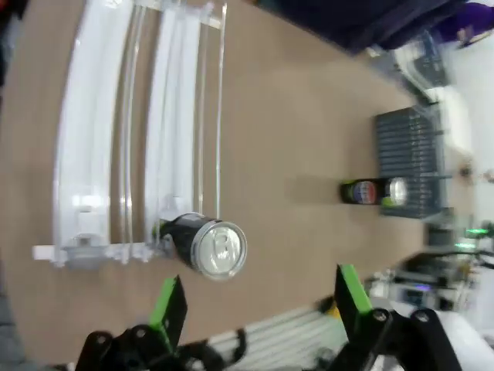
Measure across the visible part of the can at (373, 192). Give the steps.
Physical size ≈ 5.1 cm
Edges: (373, 178), (373, 204)
Size in the image = 204 - 178 = 26 px
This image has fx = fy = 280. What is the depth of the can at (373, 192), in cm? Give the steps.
Distance from the camera = focal length * physical size / size in the image = 280 * 5.1 / 26 = 54.9 cm
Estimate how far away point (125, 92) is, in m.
0.333
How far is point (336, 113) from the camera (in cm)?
59.9
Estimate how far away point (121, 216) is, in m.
0.334
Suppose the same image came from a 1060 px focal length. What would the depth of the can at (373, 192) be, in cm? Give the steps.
Distance from the camera = focal length * physical size / size in the image = 1060 * 5.1 / 26 = 207.9 cm
